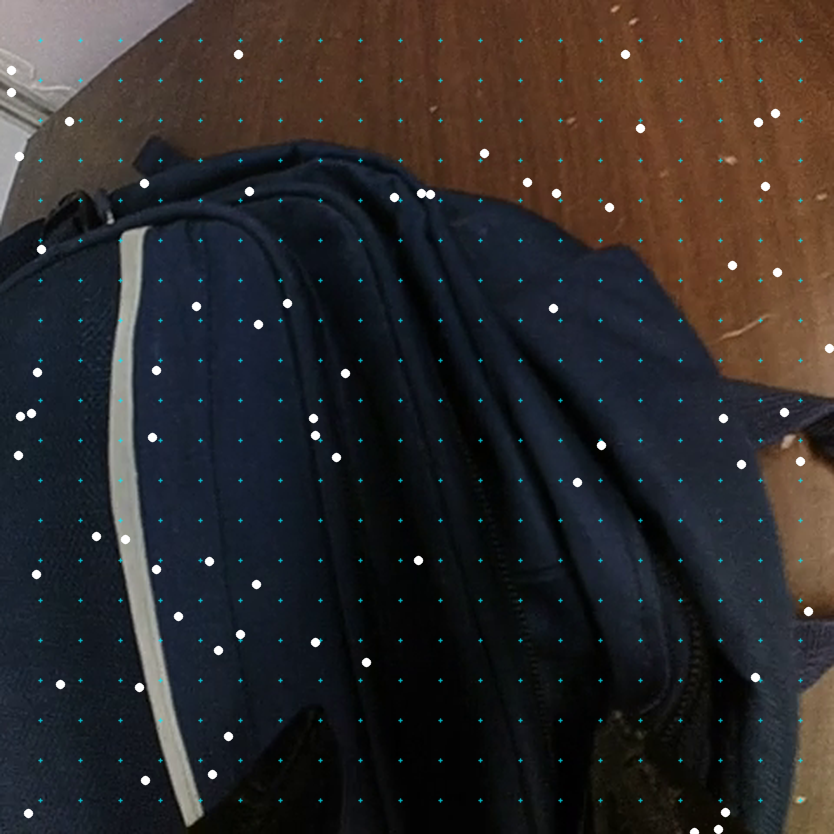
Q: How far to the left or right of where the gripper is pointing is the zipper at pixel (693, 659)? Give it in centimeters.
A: 3.9 cm to the right
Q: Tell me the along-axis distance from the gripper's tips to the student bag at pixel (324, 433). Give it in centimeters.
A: roughly 4.4 cm
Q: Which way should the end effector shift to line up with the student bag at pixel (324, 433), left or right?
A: left
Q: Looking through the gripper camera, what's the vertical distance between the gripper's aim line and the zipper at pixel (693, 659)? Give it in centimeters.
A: 1.5 cm up
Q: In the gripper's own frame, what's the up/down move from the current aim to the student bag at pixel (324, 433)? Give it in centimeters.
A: 3.9 cm up
